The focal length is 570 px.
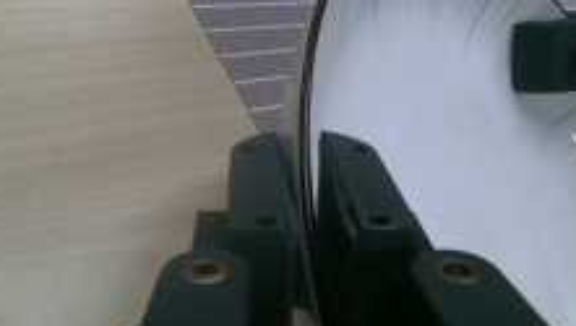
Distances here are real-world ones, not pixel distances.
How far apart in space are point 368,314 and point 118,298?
0.089 m

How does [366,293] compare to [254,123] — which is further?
[254,123]

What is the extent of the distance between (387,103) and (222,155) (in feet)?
0.182

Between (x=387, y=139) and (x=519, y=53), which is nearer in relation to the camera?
(x=387, y=139)

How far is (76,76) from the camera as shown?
17.6 cm

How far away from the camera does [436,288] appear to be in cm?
6.7

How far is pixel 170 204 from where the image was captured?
169mm

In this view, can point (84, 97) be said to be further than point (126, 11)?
No

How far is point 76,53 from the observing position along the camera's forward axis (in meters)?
0.181

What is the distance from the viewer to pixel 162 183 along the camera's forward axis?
171mm

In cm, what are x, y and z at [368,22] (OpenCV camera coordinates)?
(2.3, -4.2, 16.8)

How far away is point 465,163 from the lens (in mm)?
189

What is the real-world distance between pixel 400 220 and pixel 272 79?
0.147 m

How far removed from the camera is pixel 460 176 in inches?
7.37

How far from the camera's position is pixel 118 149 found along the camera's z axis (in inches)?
6.69

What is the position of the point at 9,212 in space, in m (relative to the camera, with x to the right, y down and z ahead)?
(-0.074, 0.013, 0.144)
